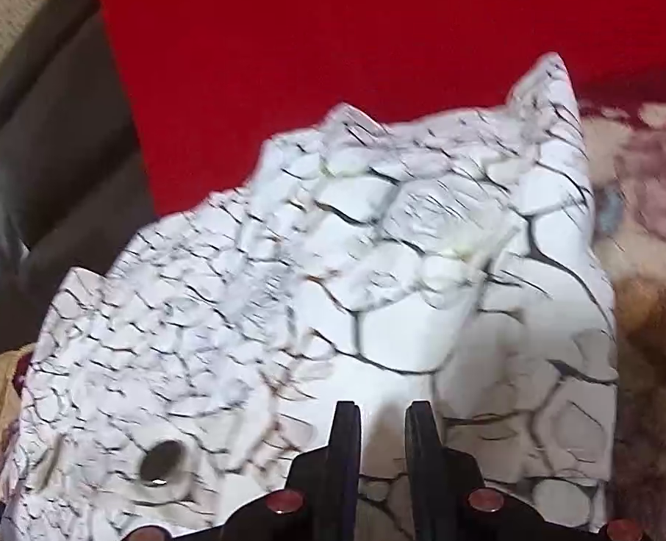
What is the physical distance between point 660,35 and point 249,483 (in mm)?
376

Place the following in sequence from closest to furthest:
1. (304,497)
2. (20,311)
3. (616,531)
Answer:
(616,531) → (304,497) → (20,311)

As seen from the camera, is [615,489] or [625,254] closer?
[615,489]

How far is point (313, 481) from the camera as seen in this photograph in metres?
0.087

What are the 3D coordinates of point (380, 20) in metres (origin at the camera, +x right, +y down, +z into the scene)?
(0.033, -0.190, 0.305)

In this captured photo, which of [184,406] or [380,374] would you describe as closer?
[380,374]

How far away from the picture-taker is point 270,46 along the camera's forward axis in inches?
13.26

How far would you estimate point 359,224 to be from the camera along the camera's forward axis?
0.669 feet

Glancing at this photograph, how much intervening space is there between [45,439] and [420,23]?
41.2 cm

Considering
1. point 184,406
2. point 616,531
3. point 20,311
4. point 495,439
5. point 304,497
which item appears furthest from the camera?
point 20,311

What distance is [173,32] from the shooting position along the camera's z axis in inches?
14.07

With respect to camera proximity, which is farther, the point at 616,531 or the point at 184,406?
the point at 184,406

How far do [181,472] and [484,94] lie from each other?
0.306 meters

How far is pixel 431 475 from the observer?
84mm

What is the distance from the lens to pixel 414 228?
183 mm

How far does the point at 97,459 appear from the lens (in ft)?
0.698

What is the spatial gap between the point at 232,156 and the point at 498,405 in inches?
12.70

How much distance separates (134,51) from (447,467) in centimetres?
44.7

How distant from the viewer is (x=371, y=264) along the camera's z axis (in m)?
0.184

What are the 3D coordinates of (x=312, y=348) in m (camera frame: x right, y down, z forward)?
(-0.008, 0.031, 0.176)

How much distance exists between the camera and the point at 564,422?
0.103m

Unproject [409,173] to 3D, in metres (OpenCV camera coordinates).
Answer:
(0.036, -0.047, 0.210)

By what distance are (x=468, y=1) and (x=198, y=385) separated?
31.0cm
